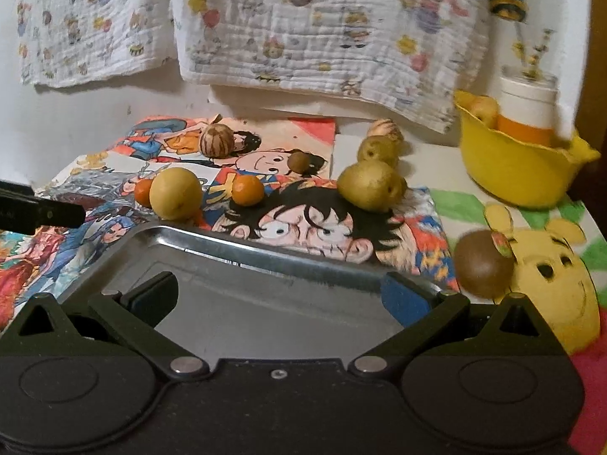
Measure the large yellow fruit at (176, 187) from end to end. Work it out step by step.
True size ≈ 5.6 cm
Edges: (176, 167), (176, 222)
Apparent size = 222 − 167 = 55 px
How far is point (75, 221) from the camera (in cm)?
20.2
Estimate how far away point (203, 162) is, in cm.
43.7
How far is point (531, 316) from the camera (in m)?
0.062
